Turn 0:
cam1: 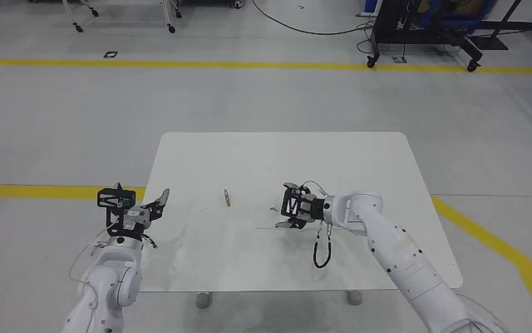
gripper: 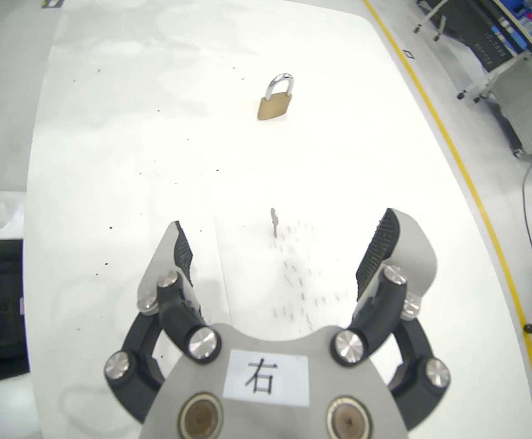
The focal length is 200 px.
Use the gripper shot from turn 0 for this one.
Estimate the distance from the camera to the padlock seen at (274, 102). 25.3 centimetres
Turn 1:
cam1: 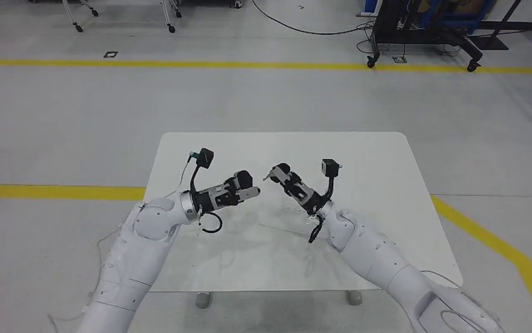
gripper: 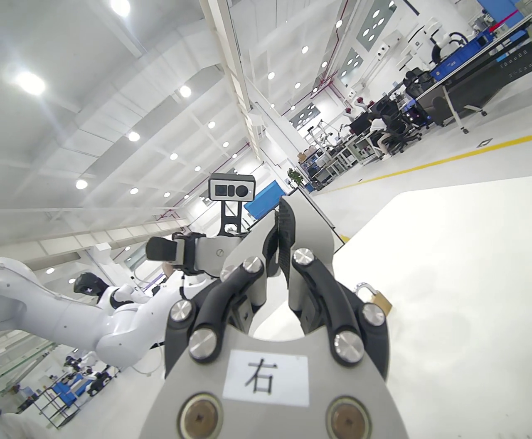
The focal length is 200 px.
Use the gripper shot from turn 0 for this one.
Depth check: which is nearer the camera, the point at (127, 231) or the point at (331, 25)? The point at (127, 231)
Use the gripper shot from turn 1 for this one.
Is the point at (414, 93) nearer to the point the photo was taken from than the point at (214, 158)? Yes
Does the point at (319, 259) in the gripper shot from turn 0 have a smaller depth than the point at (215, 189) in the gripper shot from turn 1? Yes
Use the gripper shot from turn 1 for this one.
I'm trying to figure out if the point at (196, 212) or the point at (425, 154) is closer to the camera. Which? The point at (425, 154)
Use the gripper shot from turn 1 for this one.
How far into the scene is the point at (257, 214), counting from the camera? 210.1 centimetres
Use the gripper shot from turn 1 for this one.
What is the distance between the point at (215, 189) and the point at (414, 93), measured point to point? 446.1 centimetres
